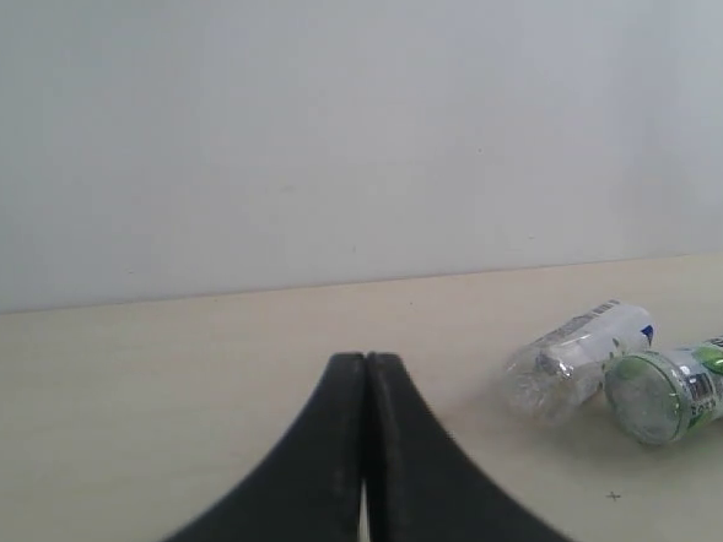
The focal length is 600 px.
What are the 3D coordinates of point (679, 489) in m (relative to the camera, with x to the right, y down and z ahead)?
(0.184, 0.126, 0.359)

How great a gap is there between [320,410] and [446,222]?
559 mm

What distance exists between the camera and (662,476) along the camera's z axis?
369 mm

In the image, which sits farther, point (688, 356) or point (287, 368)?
point (287, 368)

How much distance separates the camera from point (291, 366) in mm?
490

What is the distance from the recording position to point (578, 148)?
632 mm

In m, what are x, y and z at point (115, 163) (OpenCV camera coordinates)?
(-0.220, -0.096, 0.541)

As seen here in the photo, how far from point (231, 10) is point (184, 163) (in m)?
0.14

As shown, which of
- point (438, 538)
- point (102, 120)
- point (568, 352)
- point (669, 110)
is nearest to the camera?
point (438, 538)

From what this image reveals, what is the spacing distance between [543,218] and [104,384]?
46.2 cm

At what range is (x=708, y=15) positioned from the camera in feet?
1.95

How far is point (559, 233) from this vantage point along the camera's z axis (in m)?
0.68

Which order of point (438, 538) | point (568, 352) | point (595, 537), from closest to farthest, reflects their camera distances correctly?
point (438, 538) → point (595, 537) → point (568, 352)

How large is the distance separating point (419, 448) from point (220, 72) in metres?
0.50

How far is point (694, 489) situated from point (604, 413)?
76 millimetres

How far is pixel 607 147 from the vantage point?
2.095ft

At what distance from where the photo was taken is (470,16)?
1.787ft

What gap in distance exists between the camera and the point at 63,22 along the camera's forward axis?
1.580ft

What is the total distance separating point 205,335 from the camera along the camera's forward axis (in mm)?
539

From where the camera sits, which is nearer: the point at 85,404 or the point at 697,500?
the point at 697,500

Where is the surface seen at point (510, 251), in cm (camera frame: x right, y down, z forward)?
(16.6, -2.1, 67.3)

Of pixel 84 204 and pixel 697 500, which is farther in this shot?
pixel 84 204

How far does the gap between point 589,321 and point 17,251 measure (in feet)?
1.63
